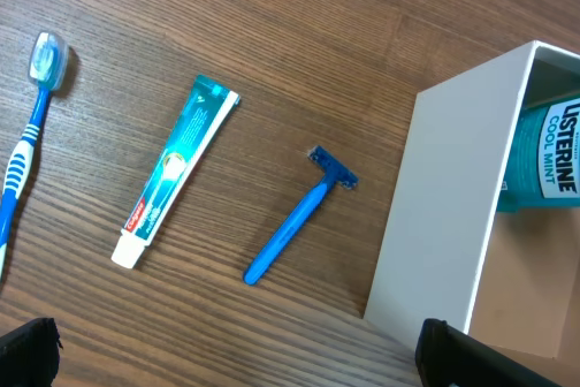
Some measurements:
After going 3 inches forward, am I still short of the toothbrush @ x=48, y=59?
Yes.
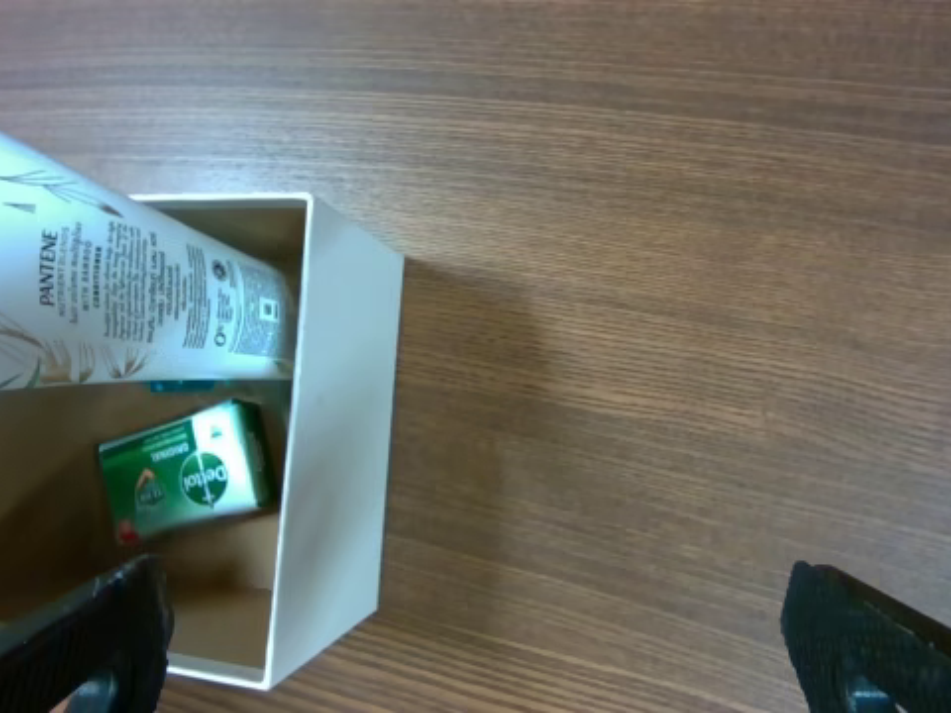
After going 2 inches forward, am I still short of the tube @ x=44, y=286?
Yes.
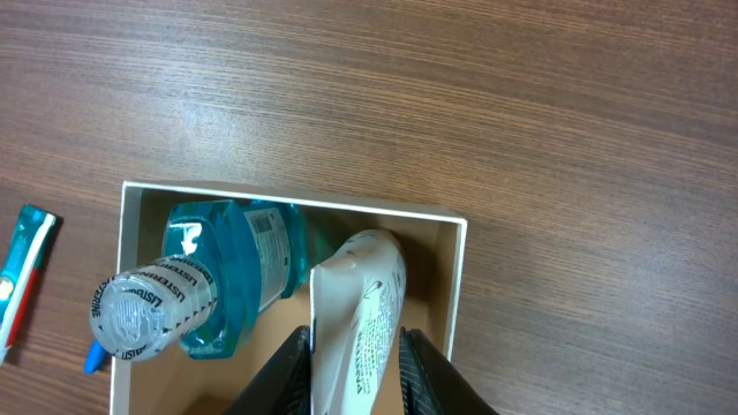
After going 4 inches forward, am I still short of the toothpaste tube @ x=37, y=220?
Yes.
